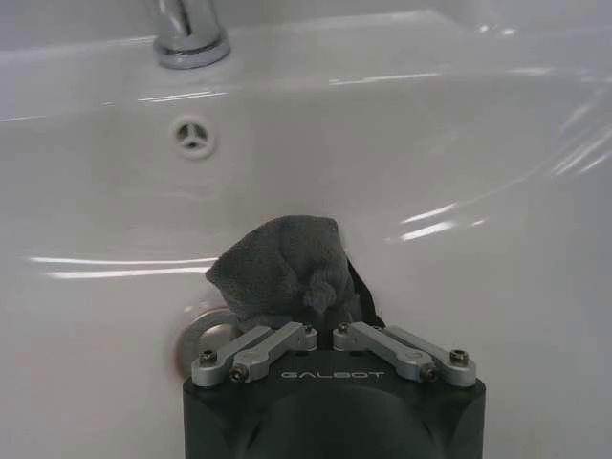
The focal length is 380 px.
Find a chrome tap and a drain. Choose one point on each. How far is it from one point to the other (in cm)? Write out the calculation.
Chrome tap: at (192, 40), depth ≈ 23.6 cm
Drain: at (192, 134), depth ≈ 23.1 cm
Difference in the image plane ≈ 6.2 cm
Depth difference = 23.6 − 23.1 = 0.5 cm
Distance = √(difference in the image plane² + depth difference²) = √(6.2² + 0.5²) = 6.2 cm
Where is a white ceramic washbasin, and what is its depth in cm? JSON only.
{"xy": [453, 143], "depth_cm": 23.9}
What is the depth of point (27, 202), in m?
0.248
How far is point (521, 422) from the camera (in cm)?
21.1
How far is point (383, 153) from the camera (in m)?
0.242
